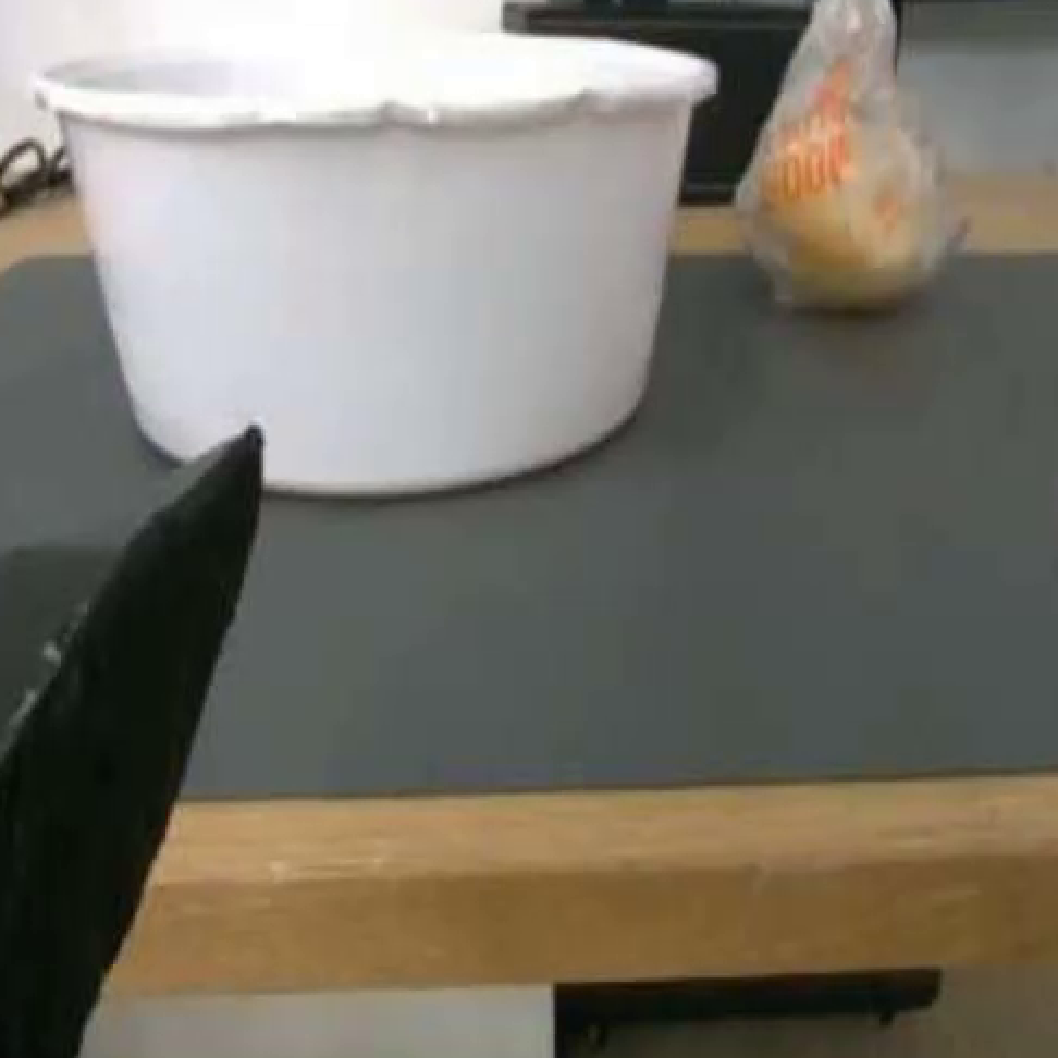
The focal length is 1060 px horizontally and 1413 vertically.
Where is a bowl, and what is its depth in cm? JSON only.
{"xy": [377, 257], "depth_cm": 29.9}
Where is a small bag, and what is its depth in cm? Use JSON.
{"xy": [845, 160], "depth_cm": 45.7}
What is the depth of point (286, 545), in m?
0.313
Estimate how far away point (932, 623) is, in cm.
28.2
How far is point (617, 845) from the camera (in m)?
0.221
